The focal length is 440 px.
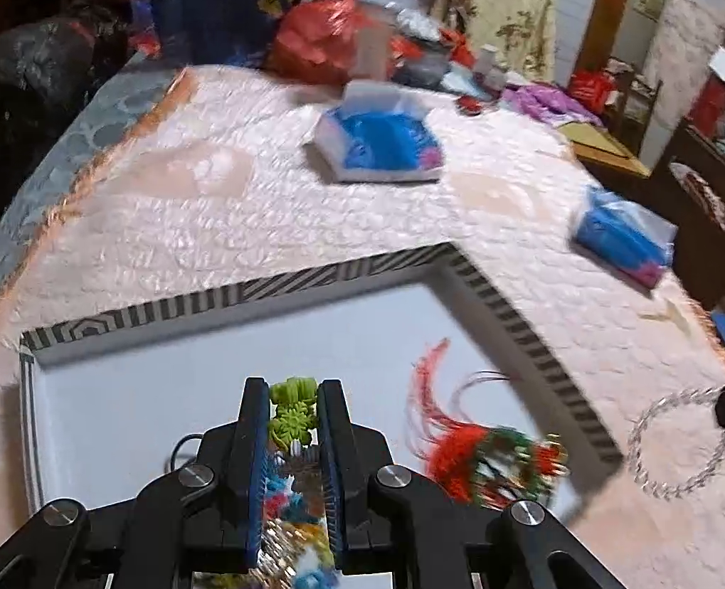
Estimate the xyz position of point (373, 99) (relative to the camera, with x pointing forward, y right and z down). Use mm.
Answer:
(451, 18, -213)

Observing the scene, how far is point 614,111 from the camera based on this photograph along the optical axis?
2.716 m

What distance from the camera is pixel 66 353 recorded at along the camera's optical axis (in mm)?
229

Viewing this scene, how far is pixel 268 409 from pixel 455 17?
293.9 centimetres

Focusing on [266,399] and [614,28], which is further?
[614,28]

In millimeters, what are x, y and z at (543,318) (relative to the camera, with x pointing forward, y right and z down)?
(382, 169, 22)

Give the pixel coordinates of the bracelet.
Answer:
[671, 443]

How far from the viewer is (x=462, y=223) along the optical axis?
45.9 cm

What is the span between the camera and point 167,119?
49.5 cm

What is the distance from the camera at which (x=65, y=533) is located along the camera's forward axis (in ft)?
0.177

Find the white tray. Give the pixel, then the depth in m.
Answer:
(125,409), 0.227 m

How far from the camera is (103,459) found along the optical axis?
0.663 ft

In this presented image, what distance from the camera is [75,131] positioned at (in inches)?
17.90

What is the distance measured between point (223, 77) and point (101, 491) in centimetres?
63.6

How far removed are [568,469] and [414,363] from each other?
0.457ft

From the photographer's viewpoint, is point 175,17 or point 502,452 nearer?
point 502,452

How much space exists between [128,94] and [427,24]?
0.637 metres

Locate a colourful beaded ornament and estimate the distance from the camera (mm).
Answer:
(292,431), 115 mm

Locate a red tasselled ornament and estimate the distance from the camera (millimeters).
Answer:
(480, 449), 257 millimeters

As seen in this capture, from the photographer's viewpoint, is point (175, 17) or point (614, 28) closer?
point (175, 17)

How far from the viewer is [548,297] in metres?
0.405
